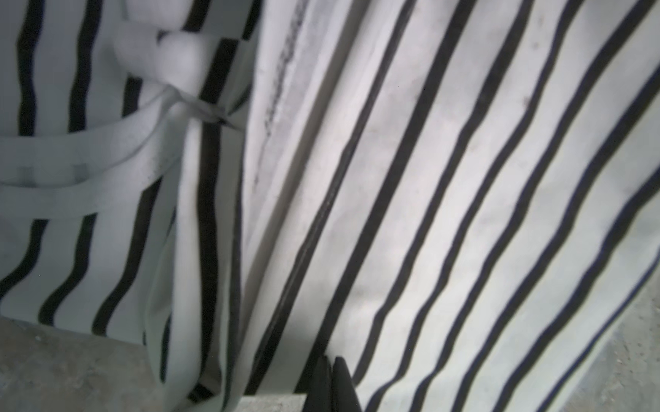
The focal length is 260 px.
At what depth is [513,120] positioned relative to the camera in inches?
3.58

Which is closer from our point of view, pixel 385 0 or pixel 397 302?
pixel 385 0

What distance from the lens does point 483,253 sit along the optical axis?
4.07 inches

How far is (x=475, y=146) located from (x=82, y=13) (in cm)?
14.4

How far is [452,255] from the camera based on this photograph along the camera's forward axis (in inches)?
4.07

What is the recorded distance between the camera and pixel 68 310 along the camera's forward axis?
10.5 cm

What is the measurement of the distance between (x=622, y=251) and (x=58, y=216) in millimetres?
224

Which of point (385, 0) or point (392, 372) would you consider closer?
point (385, 0)

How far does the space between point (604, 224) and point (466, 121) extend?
0.069 meters

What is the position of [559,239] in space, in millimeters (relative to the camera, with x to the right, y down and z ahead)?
(91, 13, 102)

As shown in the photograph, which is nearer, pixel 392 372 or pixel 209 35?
pixel 209 35

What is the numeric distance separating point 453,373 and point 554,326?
0.160 ft

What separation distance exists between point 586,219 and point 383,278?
81 mm

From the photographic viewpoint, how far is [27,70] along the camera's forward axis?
3.69 inches

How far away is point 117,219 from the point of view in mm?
101

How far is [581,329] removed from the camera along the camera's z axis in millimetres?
113

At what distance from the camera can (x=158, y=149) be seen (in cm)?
9.7

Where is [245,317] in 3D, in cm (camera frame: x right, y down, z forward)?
(-3.2, 3.9, 9.4)

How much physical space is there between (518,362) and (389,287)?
0.075 m

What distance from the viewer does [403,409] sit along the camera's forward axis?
11.9cm

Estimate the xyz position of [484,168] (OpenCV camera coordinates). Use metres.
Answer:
(0.056, -0.012, 0.094)
